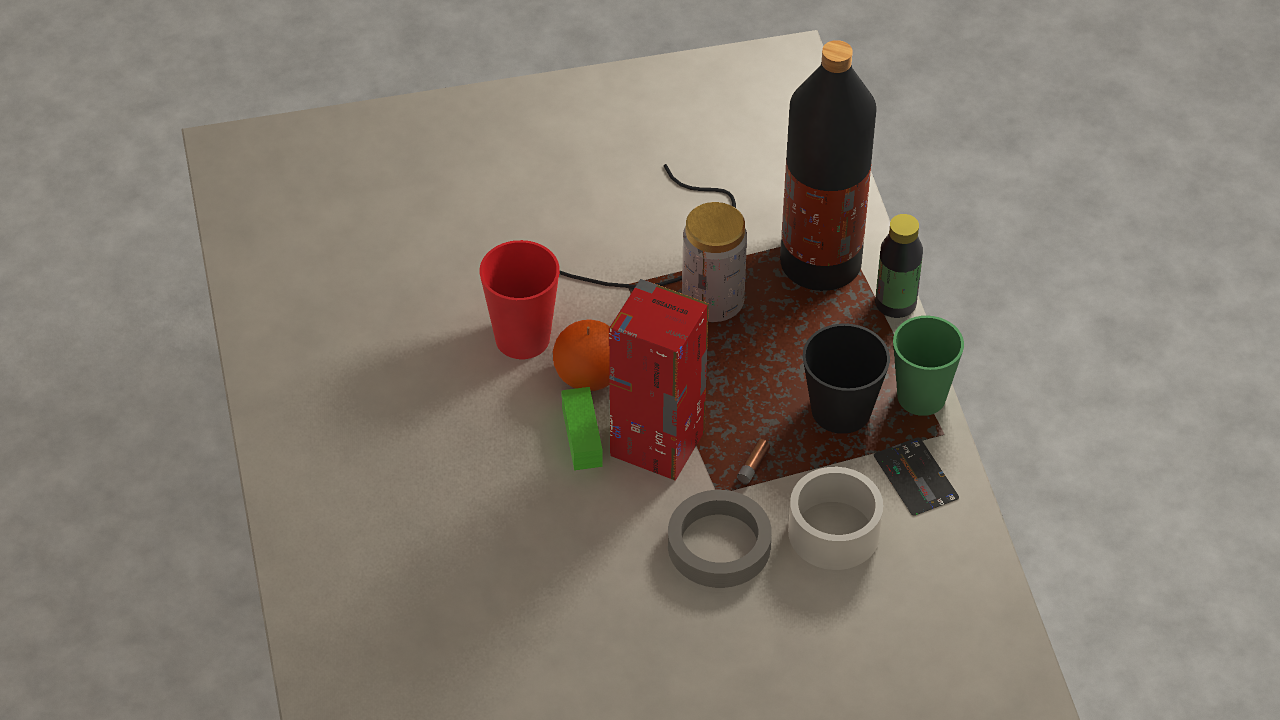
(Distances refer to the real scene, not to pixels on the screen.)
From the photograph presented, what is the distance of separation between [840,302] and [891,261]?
0.099m

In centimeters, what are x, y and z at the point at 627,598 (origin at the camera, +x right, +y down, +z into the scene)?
(-1.2, 23.2, 273.3)

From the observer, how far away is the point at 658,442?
2789 mm

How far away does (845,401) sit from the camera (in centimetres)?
280.7

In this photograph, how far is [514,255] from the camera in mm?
2897

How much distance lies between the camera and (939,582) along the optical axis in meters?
2.746

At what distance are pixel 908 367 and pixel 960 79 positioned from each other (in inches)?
57.90

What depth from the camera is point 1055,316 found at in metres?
3.908

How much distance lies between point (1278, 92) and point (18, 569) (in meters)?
1.964

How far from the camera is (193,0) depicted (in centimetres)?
431.2

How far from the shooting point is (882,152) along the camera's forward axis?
4.109 meters

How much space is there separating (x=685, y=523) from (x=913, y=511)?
0.753 feet

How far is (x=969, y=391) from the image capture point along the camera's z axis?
12.537 ft

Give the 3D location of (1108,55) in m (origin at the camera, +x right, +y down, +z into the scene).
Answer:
(0.708, -0.460, 4.239)

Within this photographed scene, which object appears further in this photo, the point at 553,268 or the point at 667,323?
the point at 553,268

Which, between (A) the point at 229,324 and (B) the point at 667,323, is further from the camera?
(A) the point at 229,324

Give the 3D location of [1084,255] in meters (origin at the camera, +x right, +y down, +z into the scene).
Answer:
(0.631, -0.148, 3.980)

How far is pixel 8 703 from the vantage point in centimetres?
349.8

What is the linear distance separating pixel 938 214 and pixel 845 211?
1.156 meters

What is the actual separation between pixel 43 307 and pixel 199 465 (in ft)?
1.215
